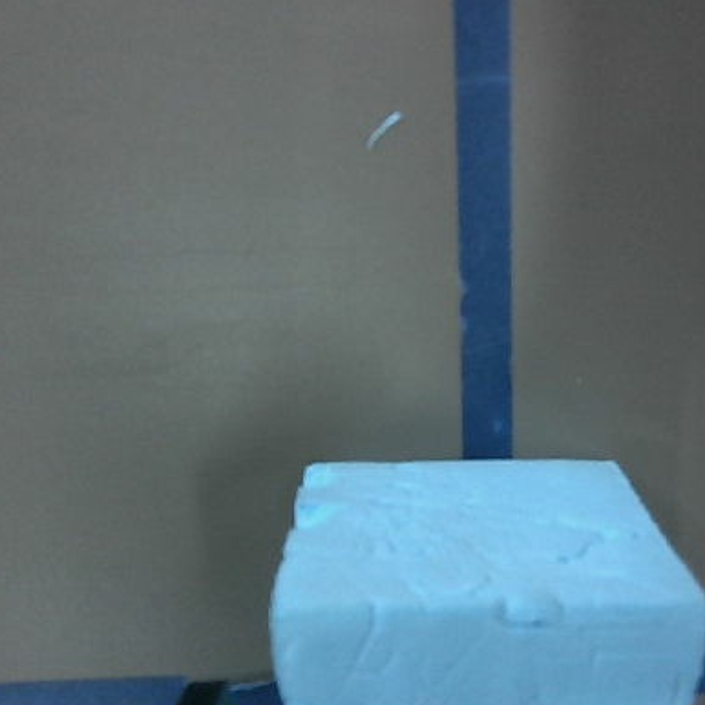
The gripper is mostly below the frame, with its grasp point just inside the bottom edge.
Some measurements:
What is the distance that the fingertips are from the block in millimetres? -> 55
